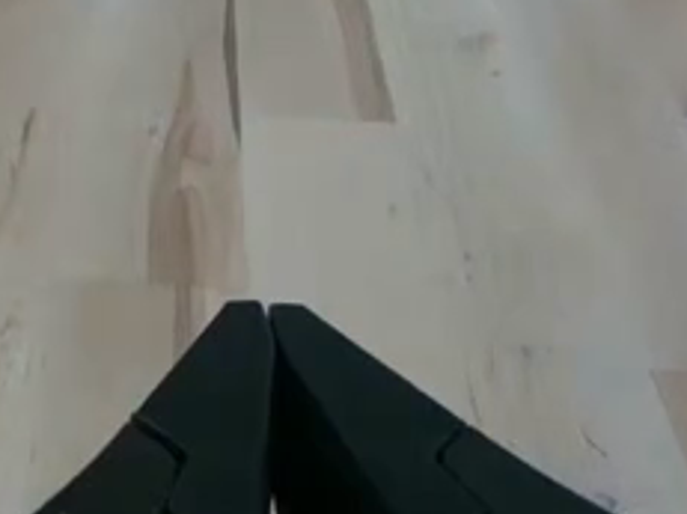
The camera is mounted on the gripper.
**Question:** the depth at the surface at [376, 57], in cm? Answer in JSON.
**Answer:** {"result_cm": 29.2}

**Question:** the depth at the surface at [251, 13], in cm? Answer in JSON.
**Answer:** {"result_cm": 29.6}

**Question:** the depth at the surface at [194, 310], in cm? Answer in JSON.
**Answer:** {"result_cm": 21.2}

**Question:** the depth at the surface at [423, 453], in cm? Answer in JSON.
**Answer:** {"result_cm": 7.3}

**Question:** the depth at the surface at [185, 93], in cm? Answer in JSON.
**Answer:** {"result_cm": 26.3}

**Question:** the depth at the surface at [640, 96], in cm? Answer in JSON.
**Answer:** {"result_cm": 30.3}

